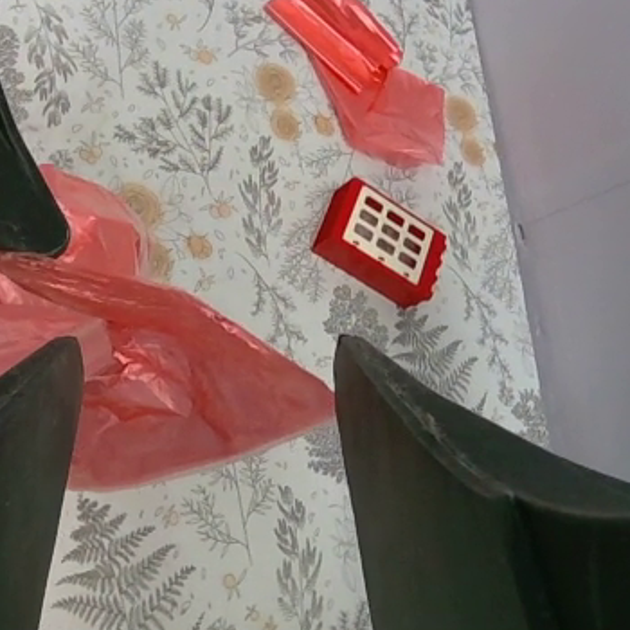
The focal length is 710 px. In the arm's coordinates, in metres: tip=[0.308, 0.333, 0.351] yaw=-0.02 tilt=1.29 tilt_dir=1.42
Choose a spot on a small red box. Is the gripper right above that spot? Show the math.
Small red box: at (375, 240)
Going straight down, the gripper lands at: (2, 481)
Offset right in the picture ≈ 0.259 m
Offset up in the picture ≈ 0.188 m
Picture right, in the arm's axes = (cos(yaw), sin(yaw)) = (cos(-0.02), sin(-0.02)) = (1.000, -0.020)
Picture up, in the arm's axes = (-sin(yaw), cos(yaw)) = (0.020, 1.000)
Move = offset right × picture right + offset up × picture up = 0.259 × (1.000, -0.020) + 0.188 × (0.020, 1.000) = (0.263, 0.183) m
New position = tip + move = (0.308, 0.333) + (0.263, 0.183) = (0.571, 0.516) m
Length of the move = √(0.263² + 0.183²) = 0.320 m
Lined up (within 0.02 m)? 0.320 ≥ 0.02, so no
